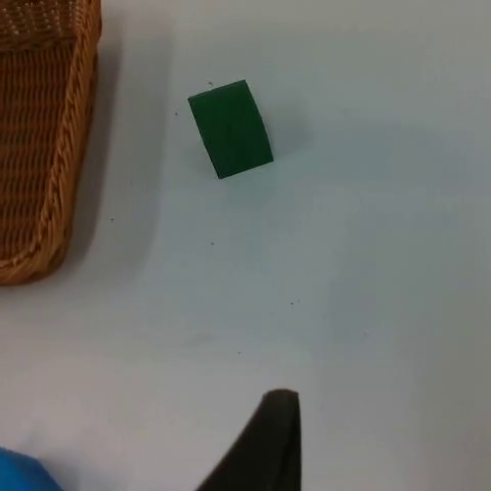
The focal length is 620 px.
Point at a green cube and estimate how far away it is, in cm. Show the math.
Location: (226, 113)
Endpoints: (217, 88), (245, 170)
Size in the image = sqrt((245 - 217)^2 + (170 - 88)^2) = 87 px
Physical size: about 6.7 cm
Distance = focal length * physical size / size in the image = 620 * 6.7 / 87 = 47.7 cm
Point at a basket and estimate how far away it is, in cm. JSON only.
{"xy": [48, 36], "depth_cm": 58.0}
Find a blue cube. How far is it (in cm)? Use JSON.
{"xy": [24, 473], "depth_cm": 38.5}
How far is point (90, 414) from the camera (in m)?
0.44
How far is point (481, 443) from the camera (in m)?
0.41
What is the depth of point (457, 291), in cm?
45.8
